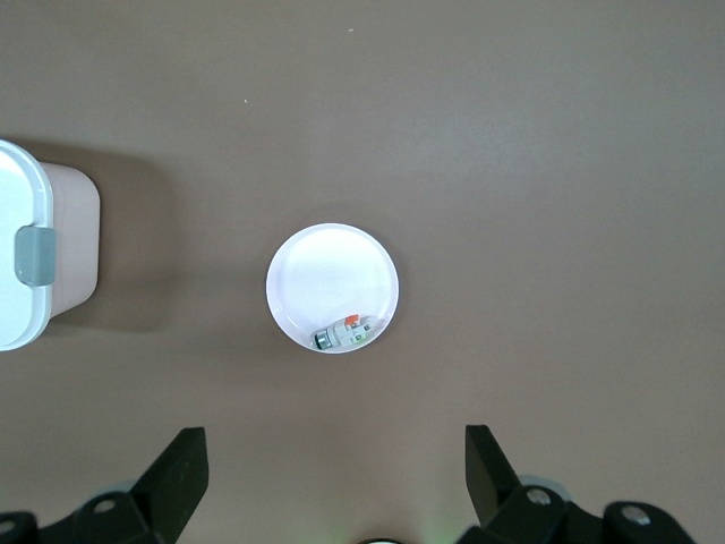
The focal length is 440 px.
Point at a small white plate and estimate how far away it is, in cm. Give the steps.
Location: (331, 272)
Edge pixels: (266, 288), (398, 288)
Span in the image = 398 - 266 = 132 px
Actual span ≈ 18.3 cm
Depth = focal length · actual span / span in the image = 440 · 18.3 / 132 = 61.0 cm
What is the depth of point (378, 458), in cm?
67.1
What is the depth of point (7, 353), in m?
0.653
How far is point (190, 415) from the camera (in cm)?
66.7
